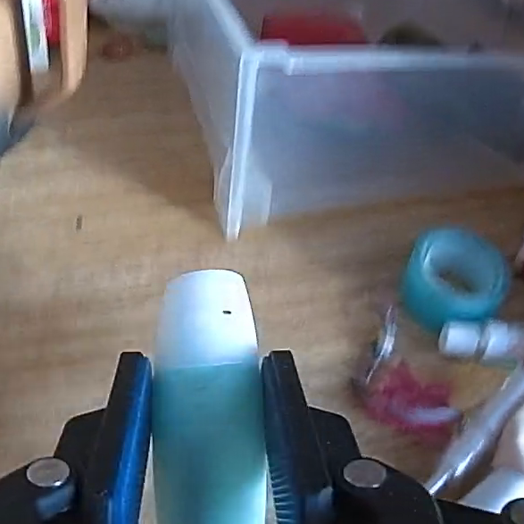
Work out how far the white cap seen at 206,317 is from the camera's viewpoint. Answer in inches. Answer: 4.7 inches
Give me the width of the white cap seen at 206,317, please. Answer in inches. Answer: 0.8 inches
